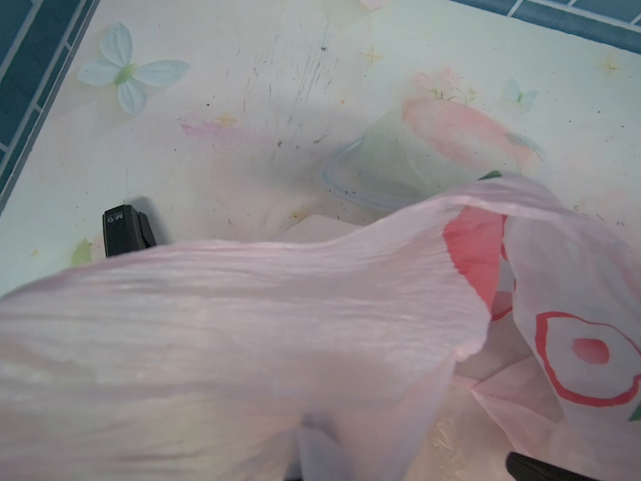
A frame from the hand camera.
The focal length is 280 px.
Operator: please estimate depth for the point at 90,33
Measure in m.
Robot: 0.323 m
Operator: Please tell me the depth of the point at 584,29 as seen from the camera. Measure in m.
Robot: 0.418 m
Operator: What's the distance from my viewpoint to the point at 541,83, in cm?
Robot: 38.4 cm
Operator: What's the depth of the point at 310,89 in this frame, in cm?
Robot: 33.8 cm
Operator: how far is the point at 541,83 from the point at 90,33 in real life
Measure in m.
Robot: 0.549 m
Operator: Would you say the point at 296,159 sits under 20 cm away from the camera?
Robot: No
